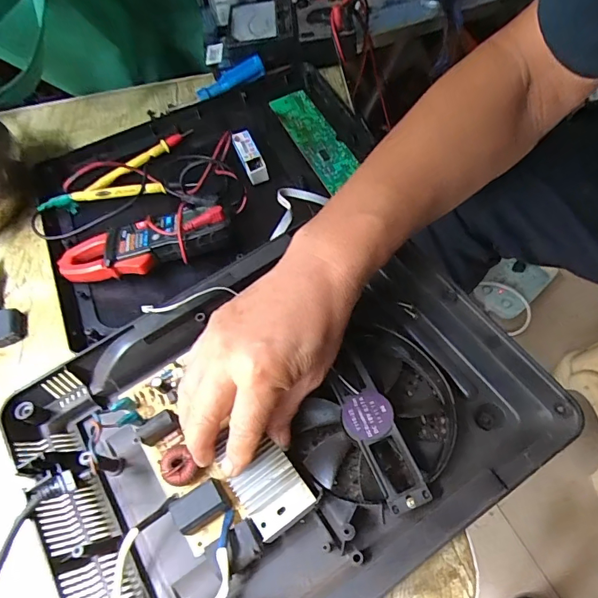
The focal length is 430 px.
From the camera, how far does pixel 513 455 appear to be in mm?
290

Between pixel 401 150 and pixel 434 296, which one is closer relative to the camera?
pixel 401 150

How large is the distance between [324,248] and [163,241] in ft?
0.66

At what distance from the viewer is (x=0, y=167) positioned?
49.9 cm

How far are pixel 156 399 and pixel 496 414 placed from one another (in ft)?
0.89

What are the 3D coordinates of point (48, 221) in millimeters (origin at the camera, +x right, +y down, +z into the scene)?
(-269, -81, 499)

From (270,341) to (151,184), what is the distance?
12.27 inches

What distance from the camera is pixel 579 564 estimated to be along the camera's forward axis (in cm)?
62.5

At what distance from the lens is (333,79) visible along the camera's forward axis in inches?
23.71

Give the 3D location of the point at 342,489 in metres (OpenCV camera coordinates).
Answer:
(0.033, 0.144, 0.309)

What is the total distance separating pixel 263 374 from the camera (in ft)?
0.83

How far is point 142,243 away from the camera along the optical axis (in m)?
0.43

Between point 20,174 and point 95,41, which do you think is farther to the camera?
point 95,41

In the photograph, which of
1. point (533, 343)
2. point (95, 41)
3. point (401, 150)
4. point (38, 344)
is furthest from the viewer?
point (533, 343)

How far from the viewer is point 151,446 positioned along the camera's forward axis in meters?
0.34

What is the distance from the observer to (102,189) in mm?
502

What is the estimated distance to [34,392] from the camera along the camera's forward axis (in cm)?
36.2

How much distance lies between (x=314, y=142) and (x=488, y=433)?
36.7cm

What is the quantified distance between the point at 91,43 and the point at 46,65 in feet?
0.22

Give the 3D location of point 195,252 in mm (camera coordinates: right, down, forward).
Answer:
(-100, -43, 435)

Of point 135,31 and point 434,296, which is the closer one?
point 434,296

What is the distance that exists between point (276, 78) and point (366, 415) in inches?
18.16

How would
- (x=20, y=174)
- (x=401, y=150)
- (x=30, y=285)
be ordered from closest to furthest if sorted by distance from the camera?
(x=401, y=150), (x=30, y=285), (x=20, y=174)
